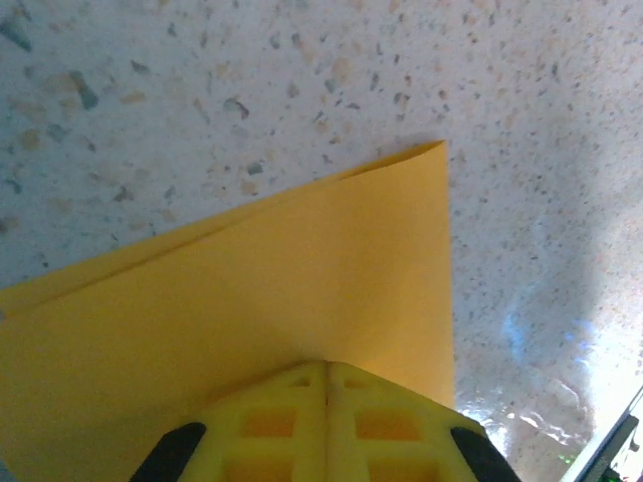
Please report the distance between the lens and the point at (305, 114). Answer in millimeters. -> 73
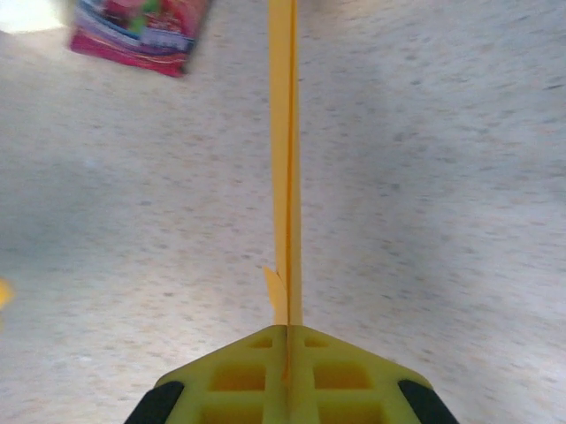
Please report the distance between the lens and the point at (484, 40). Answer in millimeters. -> 208
